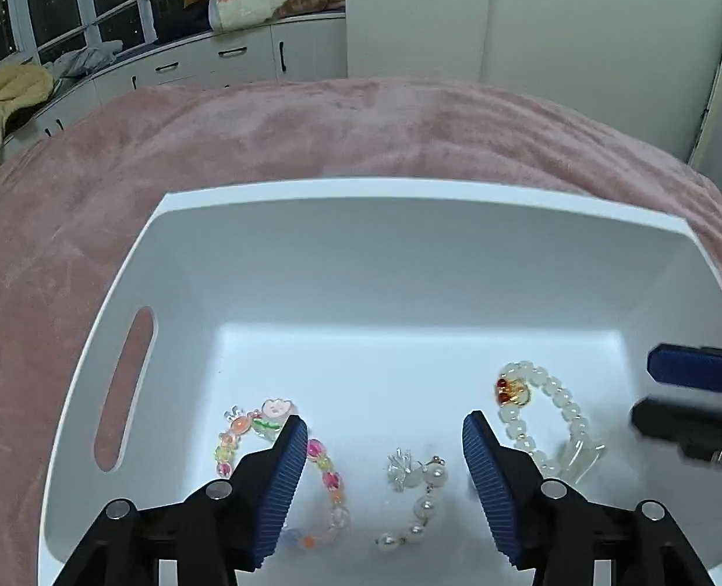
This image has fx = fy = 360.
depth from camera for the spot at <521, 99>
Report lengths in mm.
427 millimeters.

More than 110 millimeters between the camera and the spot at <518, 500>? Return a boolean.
False

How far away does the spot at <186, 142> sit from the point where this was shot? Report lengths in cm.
Estimated at 38.0 centimeters.

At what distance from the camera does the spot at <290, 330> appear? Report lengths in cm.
That's 22.1 centimeters.

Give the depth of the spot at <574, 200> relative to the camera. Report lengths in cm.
Around 14.3 centimeters.

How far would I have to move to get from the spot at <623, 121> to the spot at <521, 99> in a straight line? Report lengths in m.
Roughly 0.865 meters.

